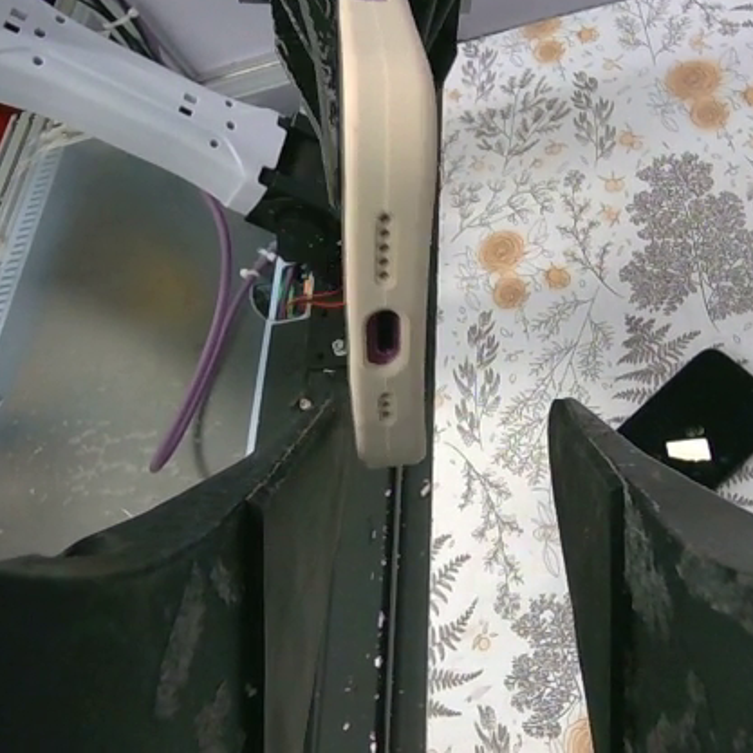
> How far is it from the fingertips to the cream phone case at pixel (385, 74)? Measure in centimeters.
7.6 cm
